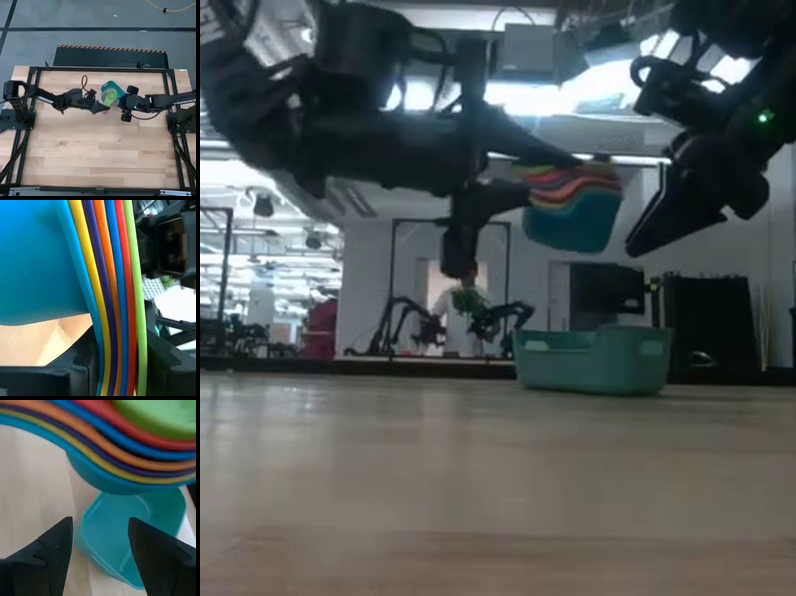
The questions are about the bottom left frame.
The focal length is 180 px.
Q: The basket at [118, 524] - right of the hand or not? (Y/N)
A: Y
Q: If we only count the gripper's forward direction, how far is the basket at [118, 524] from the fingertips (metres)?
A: Still 0.131 metres.
